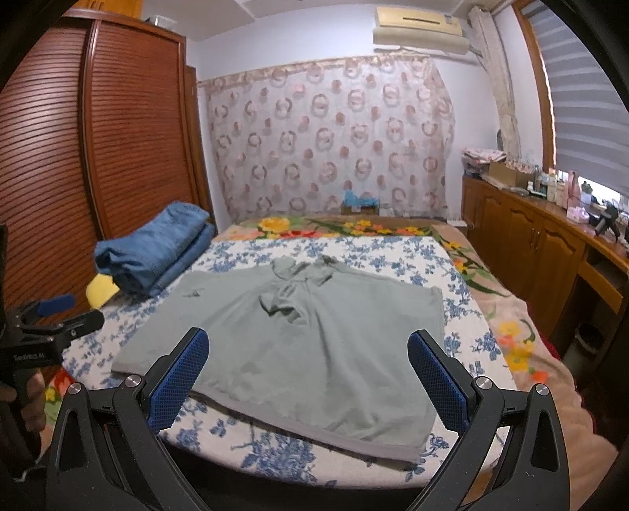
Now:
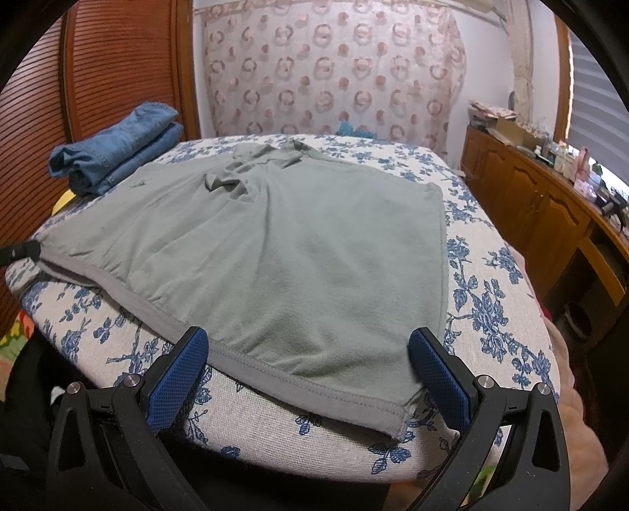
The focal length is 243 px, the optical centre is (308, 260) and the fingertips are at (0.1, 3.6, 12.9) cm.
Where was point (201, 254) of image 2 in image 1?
[283, 373]
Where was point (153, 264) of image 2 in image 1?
[249, 382]
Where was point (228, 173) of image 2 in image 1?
[282, 299]
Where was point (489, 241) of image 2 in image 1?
[477, 329]
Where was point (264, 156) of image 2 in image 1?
[301, 272]
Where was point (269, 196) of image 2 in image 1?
[319, 321]
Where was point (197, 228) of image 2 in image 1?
[272, 351]
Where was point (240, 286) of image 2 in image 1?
[319, 394]
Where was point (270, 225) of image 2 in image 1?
[329, 352]
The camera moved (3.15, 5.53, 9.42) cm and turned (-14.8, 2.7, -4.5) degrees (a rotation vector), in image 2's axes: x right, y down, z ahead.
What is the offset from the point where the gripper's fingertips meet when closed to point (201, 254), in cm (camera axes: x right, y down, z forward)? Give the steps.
Match in image 1: (283, 373)
Lens distortion: small
Corrected for the turn = (283, 373) rotated by (14.8, -2.7, 4.5) degrees = (268, 301)
Disparity in x = 268 - 201 = 67 px
Pixels from centre = 268 - 308 = -40 px
Depth = (focal length · move right - pixels from centre · move ahead) / disparity = (243 · 3.15 - (-40) · 9.42) / 67 = (765.45 - (-376.8)) / 67 = 1142.25 / 67 = 17.0 cm
Right of the camera ≈ -8.0 cm
Down from the camera ≈ -0.4 cm
From the fingertips = (right, down, depth) - fingertips = (-8.0, -0.4, 17.0) - (0.1, 3.6, 12.9) = (-8.1, -4.0, 4.1) cm
Between the fingers? no
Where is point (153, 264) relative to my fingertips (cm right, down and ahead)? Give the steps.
Match in image 1: (249, 382)
Lens distortion: too large to triangulate
Depth by eye ≈ 14.8 cm
Right of the camera ≈ -11.1 cm
Down from the camera ≈ 0.3 cm
From the fingertips = (right, down, depth) - fingertips = (-11.1, 0.3, 14.8) - (0.1, 3.6, 12.9) = (-11.2, -3.3, 1.9) cm
Between the fingers? no
